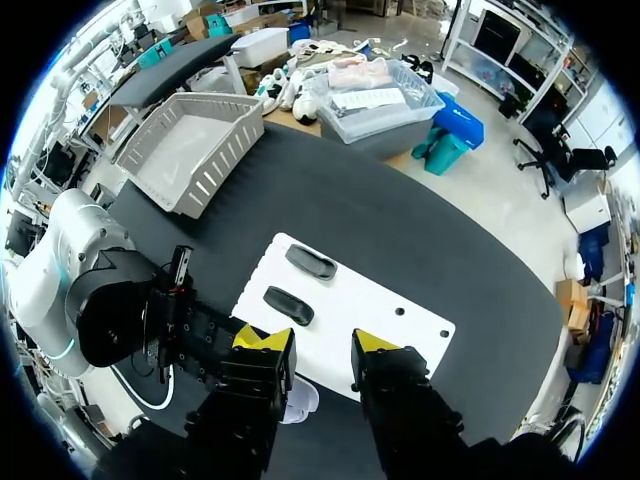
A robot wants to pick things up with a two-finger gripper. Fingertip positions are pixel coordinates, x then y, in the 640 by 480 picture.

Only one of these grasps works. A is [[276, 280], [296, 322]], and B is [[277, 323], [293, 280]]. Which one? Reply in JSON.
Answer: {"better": "B", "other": "finger_hits_object"}

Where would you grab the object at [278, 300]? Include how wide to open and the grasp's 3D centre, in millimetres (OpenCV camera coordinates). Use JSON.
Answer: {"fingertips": [[281, 320], [300, 288]], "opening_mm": 49, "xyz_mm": [-43, 69, 263]}

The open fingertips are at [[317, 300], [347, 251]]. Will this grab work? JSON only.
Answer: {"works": true}

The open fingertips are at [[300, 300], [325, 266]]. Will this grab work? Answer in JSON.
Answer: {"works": false, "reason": "finger_hits_object"}

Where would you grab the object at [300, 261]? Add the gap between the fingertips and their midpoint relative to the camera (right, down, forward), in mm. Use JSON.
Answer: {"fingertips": [[303, 280], [320, 249]], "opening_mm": 47, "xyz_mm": [-16, 18, 276]}

